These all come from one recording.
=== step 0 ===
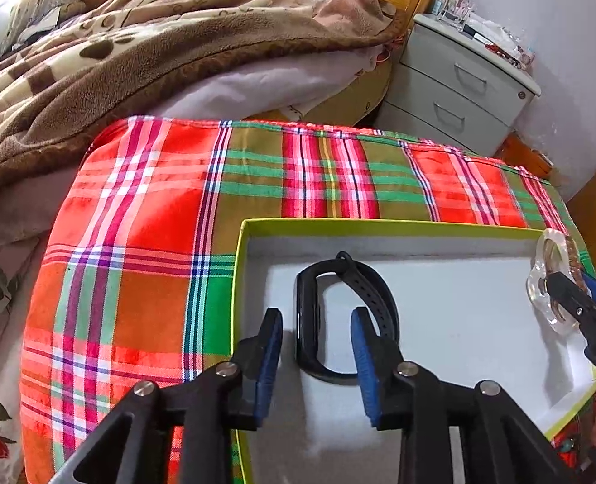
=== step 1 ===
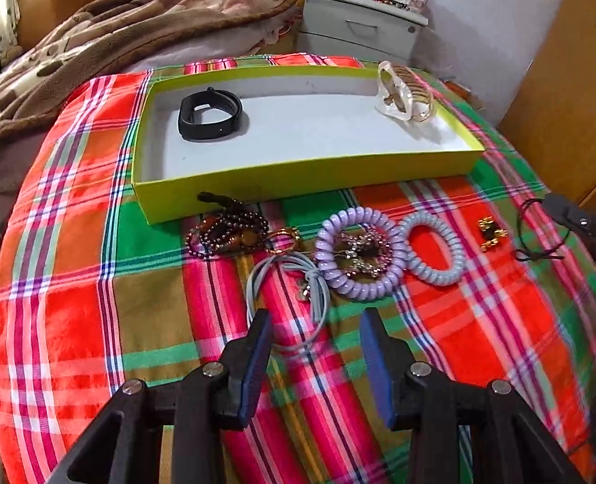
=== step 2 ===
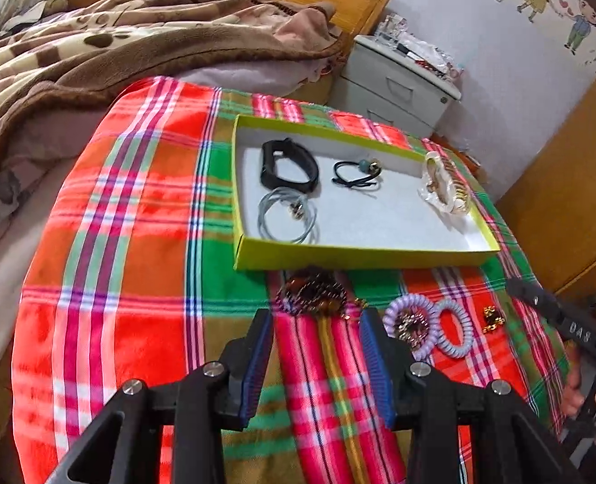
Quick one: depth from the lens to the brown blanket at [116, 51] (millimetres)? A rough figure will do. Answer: 291 mm from the camera.
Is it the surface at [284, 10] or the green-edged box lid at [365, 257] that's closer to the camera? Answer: The closer one is the green-edged box lid at [365, 257].
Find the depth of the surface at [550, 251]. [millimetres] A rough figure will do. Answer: 772 mm.
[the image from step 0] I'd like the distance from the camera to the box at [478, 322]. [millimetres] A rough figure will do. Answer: I'd say 151 mm.
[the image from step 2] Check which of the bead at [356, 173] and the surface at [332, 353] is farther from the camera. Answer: The bead at [356, 173] is further.
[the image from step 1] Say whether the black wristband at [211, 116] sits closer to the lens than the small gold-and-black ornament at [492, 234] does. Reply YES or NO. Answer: NO
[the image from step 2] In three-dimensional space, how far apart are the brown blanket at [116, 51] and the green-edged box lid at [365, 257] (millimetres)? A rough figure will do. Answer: 472 mm
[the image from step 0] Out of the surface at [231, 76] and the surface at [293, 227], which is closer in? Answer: Looks like the surface at [293, 227].
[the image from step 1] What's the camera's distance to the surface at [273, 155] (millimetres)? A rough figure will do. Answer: Roughly 198 mm.
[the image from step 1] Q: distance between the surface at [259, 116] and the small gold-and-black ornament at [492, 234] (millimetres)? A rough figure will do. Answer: 218 mm or so.
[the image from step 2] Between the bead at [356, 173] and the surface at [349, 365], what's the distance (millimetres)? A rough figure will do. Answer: Around 202 mm.
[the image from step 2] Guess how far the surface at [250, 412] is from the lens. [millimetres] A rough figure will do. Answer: Approximately 70 mm.
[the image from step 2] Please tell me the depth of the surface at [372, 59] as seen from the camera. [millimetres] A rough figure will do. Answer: Its depth is about 742 mm.
